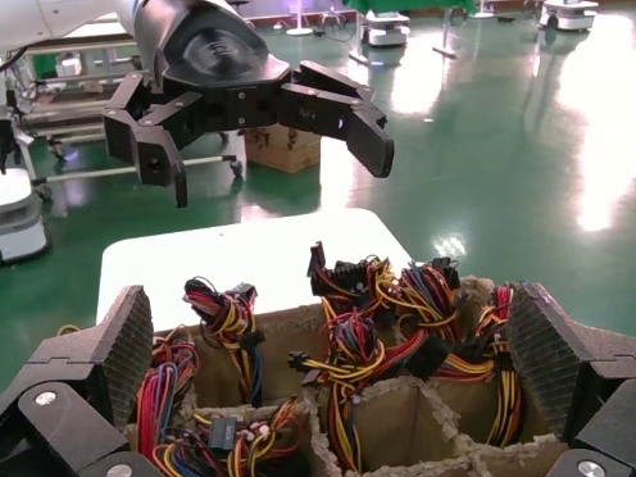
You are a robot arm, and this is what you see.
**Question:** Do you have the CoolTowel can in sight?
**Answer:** No.

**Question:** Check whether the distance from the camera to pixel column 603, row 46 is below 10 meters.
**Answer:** Yes.

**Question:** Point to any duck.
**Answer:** No duck visible.

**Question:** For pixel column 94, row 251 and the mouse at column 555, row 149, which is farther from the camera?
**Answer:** No mouse in view.

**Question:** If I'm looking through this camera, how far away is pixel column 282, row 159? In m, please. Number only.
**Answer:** 3.31

